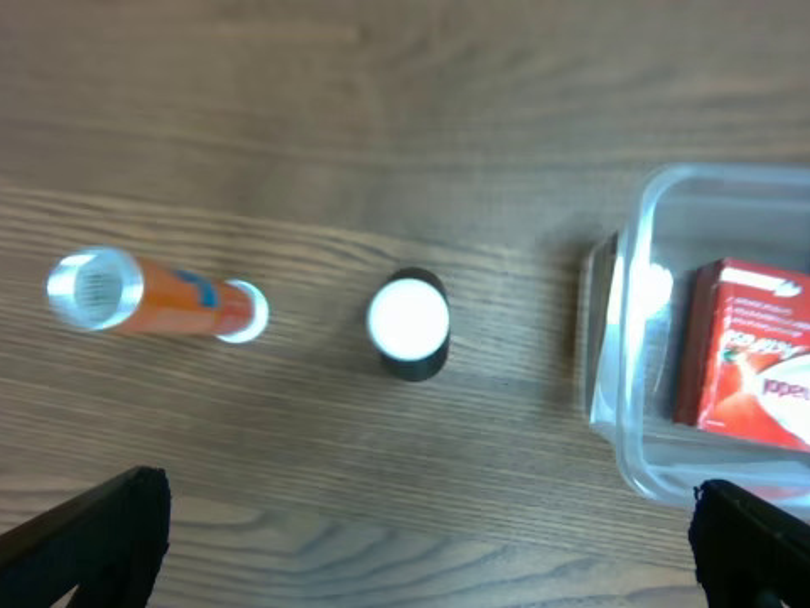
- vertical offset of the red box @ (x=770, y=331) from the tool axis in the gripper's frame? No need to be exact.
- 60 mm down
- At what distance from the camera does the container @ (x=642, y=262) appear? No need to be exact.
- 214 mm
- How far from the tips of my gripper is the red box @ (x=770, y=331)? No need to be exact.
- 249 mm
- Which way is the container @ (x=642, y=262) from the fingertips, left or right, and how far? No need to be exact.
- 84 mm to the right
